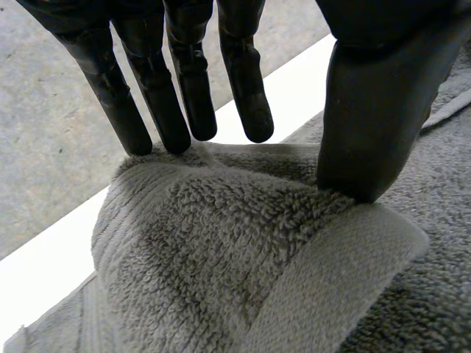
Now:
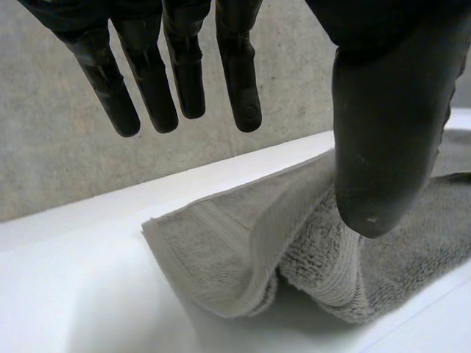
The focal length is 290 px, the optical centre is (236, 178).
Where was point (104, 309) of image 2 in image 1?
out of view
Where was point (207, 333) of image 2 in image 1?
out of view
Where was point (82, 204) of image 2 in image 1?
[23, 248]
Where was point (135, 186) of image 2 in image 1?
[79, 207]
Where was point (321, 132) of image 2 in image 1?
[280, 67]
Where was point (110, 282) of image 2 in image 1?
out of view
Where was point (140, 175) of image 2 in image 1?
[81, 193]
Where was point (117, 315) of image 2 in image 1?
out of view
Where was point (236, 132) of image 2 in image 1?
hidden
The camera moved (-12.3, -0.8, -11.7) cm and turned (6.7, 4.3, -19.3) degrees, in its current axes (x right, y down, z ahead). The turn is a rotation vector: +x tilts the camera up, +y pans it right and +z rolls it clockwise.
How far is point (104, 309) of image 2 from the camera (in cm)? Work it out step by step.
Same point in image 1: out of view, so can't triangulate
Depth by eye ≈ 27.4 cm
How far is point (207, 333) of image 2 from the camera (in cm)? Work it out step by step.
Same point in image 1: out of view, so can't triangulate
Depth by eye ≈ 23.3 cm
